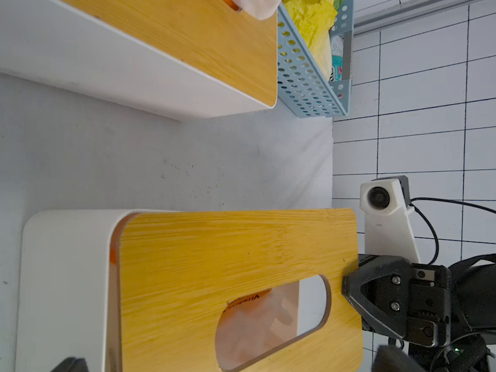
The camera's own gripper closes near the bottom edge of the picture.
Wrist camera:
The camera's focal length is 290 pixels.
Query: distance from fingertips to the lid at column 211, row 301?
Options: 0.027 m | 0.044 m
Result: 0.044 m
